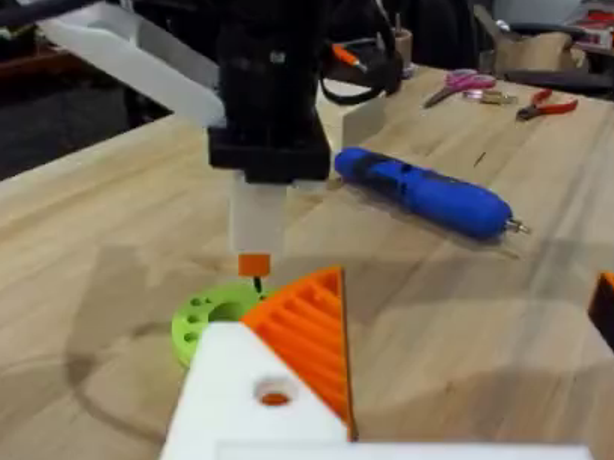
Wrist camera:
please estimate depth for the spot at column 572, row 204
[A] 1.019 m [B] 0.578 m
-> B
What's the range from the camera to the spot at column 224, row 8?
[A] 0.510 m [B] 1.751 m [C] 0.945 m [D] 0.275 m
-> D
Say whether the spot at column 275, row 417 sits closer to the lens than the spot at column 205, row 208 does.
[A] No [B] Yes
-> B
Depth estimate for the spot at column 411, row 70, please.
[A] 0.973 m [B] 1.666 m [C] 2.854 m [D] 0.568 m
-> A
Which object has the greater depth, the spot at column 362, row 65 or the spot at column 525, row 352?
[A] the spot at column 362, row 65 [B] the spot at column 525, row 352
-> A
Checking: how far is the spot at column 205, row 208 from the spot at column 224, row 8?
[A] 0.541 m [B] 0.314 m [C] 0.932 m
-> B
